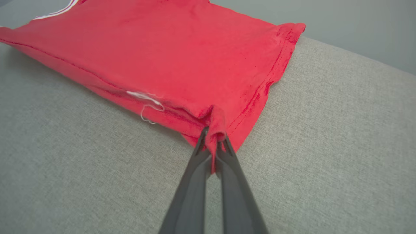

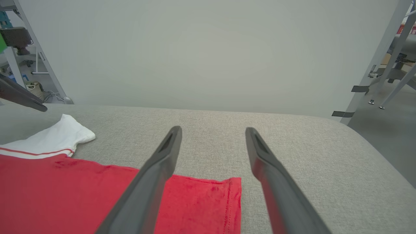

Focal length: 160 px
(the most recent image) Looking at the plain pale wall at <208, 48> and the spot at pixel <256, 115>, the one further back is the plain pale wall at <208, 48>.
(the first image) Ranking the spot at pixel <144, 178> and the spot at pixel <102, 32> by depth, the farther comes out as the spot at pixel <102, 32>.
